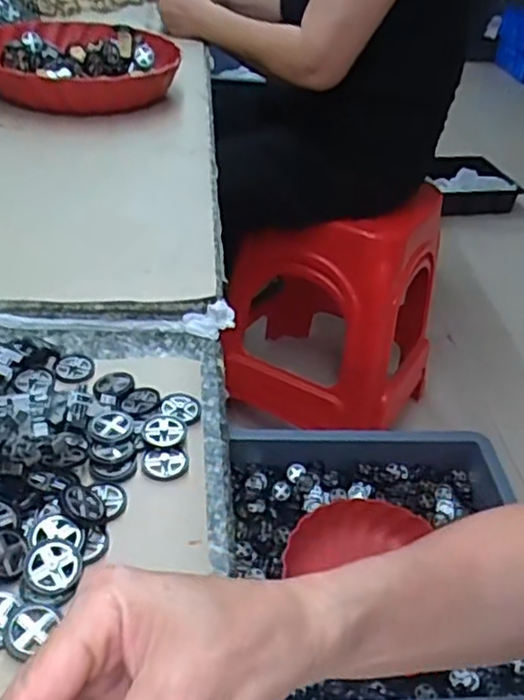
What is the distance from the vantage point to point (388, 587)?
275 mm

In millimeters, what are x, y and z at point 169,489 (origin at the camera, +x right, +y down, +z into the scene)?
(-54, 81, 404)

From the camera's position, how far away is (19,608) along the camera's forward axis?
0.331 m

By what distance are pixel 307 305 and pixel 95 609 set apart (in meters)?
1.330

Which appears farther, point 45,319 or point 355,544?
point 355,544

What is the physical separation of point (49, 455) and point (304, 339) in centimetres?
131.6

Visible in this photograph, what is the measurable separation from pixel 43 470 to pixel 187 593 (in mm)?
188

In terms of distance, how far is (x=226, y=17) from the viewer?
102.2cm

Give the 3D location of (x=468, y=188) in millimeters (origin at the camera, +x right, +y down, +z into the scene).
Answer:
(673, -524, 2283)

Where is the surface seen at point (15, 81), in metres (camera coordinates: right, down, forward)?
(-0.267, -0.290, 0.777)

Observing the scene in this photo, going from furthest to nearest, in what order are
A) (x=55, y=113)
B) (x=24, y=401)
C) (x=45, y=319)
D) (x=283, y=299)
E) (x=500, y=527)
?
(x=283, y=299) → (x=55, y=113) → (x=45, y=319) → (x=24, y=401) → (x=500, y=527)

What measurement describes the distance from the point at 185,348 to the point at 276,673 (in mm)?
319

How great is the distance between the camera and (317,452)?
97.8 cm

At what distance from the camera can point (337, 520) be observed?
0.913 m

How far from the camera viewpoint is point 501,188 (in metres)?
2.319

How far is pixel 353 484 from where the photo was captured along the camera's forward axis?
97.0cm

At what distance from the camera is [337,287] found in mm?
1219

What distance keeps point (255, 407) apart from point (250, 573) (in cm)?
51.9

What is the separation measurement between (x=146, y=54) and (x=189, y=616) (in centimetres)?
77.9

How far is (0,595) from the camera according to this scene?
0.333 m

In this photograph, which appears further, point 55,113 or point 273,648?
point 55,113

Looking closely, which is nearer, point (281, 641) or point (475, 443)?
point (281, 641)

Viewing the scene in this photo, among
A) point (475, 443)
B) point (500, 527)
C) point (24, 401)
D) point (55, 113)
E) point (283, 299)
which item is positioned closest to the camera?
point (500, 527)
